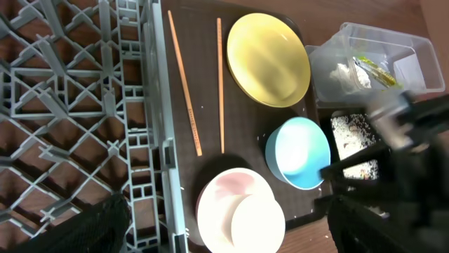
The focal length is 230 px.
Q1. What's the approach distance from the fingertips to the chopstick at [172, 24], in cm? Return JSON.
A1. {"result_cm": 32.9}

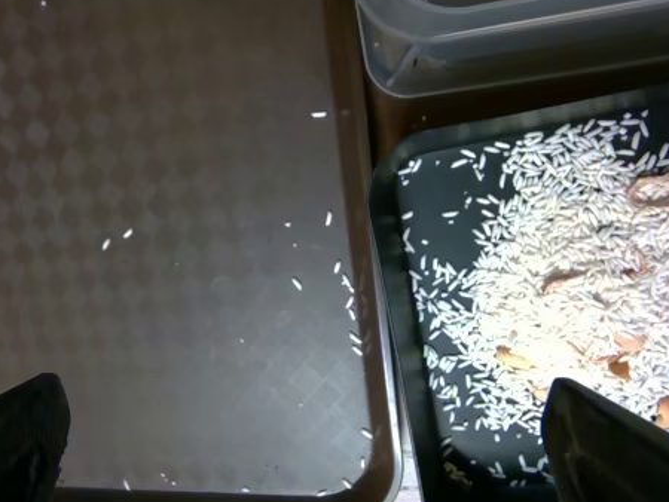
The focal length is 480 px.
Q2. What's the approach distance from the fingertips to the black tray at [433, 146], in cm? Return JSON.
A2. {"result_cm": 13.4}

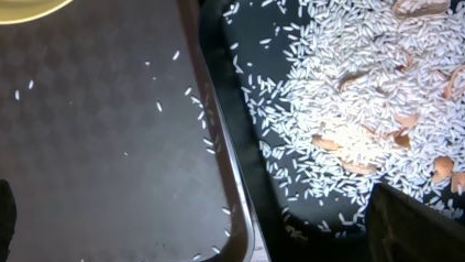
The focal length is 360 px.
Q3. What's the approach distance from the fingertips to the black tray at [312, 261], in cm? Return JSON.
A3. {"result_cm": 9.0}

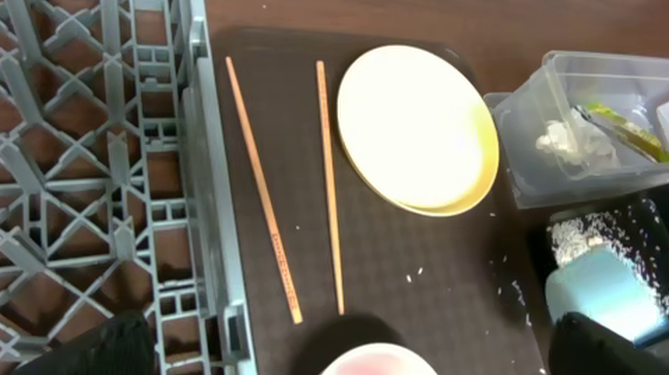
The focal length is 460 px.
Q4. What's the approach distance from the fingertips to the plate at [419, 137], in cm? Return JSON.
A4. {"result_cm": 36.6}

